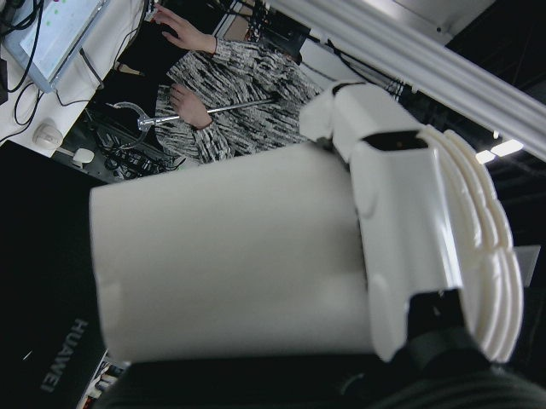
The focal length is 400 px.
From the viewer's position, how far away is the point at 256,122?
1.378 metres

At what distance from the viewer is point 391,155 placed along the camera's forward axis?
0.268 feet

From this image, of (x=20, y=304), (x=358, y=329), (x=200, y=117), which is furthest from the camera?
(x=200, y=117)

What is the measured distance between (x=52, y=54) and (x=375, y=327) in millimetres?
833

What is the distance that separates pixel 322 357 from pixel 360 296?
0.020 m

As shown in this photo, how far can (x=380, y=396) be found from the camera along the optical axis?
0.266ft

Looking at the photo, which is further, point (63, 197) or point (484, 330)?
point (63, 197)

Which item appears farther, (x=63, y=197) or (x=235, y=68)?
(x=235, y=68)

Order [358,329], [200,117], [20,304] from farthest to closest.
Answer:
[200,117] → [20,304] → [358,329]

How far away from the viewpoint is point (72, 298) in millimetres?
589

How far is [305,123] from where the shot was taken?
11.3 centimetres

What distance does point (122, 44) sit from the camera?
3.622ft

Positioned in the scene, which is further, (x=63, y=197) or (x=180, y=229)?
(x=63, y=197)

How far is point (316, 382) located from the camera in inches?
3.65

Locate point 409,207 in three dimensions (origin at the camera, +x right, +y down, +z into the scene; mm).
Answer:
(27, 0, 79)

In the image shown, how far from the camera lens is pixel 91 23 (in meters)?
0.820

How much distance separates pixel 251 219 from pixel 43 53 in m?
0.773

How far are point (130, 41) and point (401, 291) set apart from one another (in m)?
1.324

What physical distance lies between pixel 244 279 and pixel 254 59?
4.481ft

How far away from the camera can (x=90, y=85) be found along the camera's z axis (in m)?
0.993

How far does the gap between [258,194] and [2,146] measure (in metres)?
0.716

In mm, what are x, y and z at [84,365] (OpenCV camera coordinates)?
(-276, 231, 576)

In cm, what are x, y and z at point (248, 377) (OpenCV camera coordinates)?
(-0.6, 4.2, 9.8)
